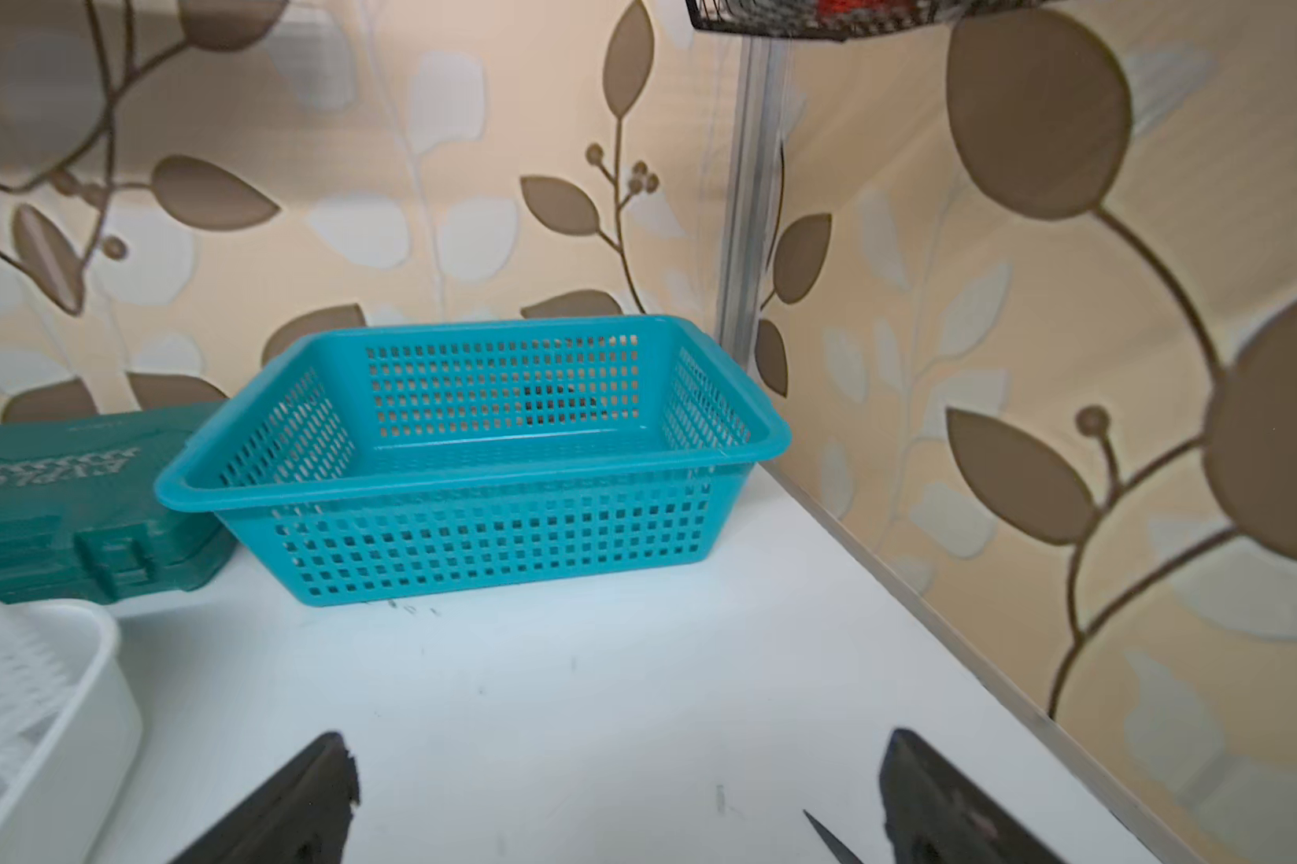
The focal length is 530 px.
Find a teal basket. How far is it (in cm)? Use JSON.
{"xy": [650, 427], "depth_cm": 53.7}
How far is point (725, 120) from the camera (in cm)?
51.6
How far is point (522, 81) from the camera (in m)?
0.456
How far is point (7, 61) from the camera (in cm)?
36.3
